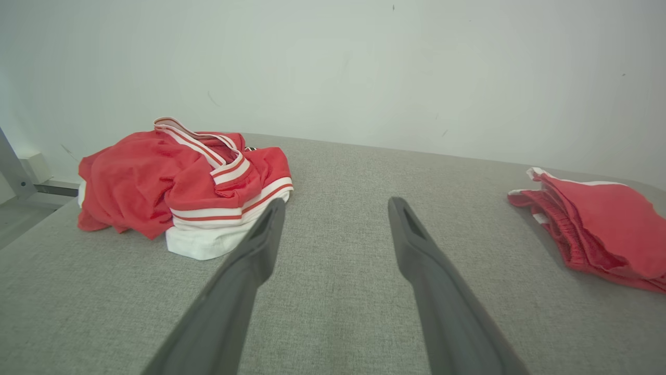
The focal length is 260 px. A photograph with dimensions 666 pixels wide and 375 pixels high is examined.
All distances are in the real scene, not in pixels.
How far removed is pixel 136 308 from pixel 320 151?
32.1cm

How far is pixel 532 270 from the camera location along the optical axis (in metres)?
0.24

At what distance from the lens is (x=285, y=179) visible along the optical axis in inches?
11.46

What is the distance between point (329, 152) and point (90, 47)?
64.7 cm

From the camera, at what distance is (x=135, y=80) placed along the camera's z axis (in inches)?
23.40

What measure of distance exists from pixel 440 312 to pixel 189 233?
0.22 meters

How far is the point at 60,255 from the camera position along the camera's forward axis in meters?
0.22

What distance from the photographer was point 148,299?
192 millimetres

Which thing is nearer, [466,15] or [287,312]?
[287,312]

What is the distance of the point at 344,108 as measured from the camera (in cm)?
61.9

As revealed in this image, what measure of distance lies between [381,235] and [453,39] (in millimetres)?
518

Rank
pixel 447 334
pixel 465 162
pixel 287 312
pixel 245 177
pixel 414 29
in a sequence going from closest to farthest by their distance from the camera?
pixel 447 334 → pixel 287 312 → pixel 245 177 → pixel 465 162 → pixel 414 29

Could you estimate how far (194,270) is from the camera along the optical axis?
21.4 cm

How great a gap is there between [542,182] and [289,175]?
30.4 centimetres

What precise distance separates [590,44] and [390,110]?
18.14 inches

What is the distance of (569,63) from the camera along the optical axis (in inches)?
21.53

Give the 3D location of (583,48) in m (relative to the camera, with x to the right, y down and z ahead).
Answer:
(0.558, -0.336, 0.530)

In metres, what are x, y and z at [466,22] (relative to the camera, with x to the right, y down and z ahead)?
(0.281, -0.374, 0.521)

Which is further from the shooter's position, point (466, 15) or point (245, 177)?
point (466, 15)

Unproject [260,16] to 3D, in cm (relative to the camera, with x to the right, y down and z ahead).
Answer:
(-15.9, -39.0, 52.8)

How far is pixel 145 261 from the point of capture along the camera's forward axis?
21.8 cm

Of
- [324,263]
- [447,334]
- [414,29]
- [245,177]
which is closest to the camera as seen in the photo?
[447,334]

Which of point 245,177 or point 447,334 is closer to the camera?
point 447,334
